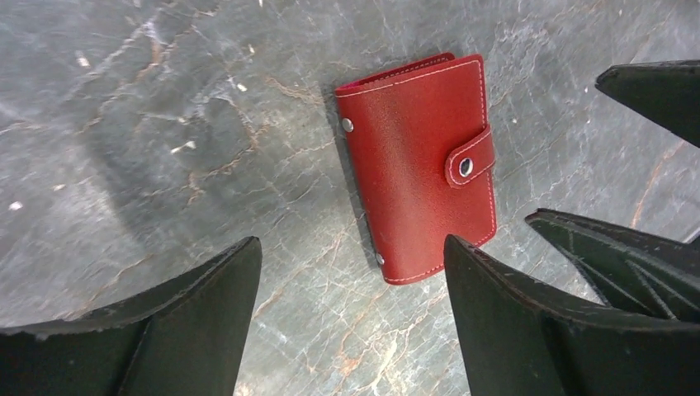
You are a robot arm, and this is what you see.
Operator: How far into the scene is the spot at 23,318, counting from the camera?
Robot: 132 millimeters
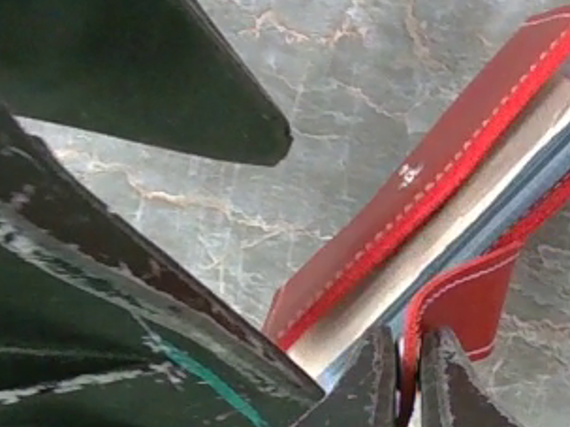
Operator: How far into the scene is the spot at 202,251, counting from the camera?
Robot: 277 millimeters
